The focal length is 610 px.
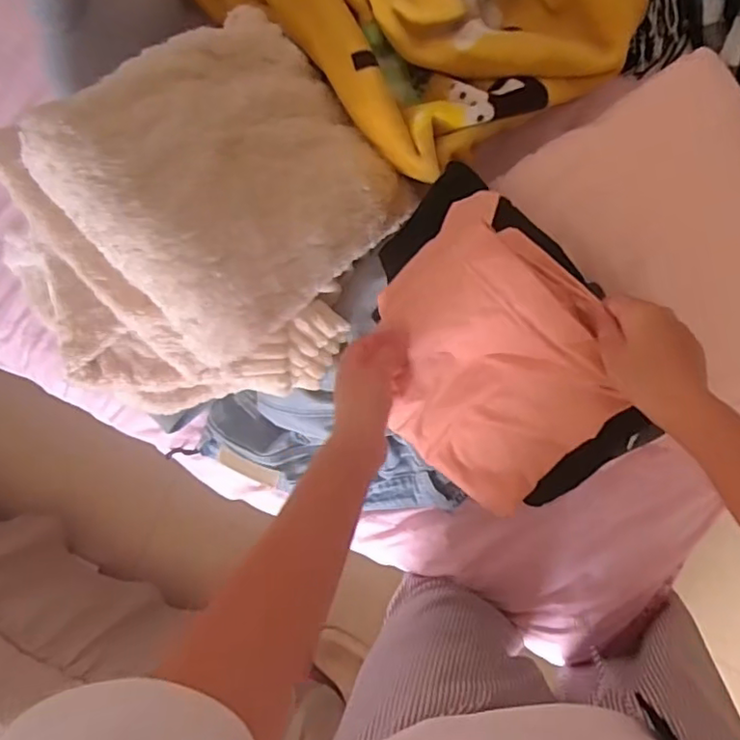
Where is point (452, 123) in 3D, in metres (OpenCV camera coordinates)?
(0.087, -0.257, 0.622)

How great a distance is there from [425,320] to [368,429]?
0.440 feet

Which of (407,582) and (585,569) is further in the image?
(407,582)

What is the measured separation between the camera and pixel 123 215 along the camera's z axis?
0.516 meters

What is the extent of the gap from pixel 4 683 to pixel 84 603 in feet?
0.778

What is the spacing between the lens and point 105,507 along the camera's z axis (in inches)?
57.48

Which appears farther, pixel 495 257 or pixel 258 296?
pixel 258 296

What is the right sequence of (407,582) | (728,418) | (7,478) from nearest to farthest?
(728,418)
(407,582)
(7,478)

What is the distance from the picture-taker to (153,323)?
1.987 feet

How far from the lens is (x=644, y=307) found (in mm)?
457

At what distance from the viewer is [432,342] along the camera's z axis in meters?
0.562

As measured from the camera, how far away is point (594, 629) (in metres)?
0.788

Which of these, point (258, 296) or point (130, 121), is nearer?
point (130, 121)

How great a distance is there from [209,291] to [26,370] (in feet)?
1.471

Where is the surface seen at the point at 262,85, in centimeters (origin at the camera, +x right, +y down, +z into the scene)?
(-10.6, -28.3, 59.6)

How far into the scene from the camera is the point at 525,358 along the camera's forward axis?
516mm

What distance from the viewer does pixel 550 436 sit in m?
0.526

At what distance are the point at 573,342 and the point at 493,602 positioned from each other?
1.451 feet

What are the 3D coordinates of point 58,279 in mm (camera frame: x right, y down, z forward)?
(-309, -91, 605)

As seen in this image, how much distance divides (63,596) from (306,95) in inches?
42.56

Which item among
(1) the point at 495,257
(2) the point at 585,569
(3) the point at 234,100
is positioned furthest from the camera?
(2) the point at 585,569

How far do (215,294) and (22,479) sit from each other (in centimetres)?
112.9

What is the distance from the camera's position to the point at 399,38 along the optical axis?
0.627 meters
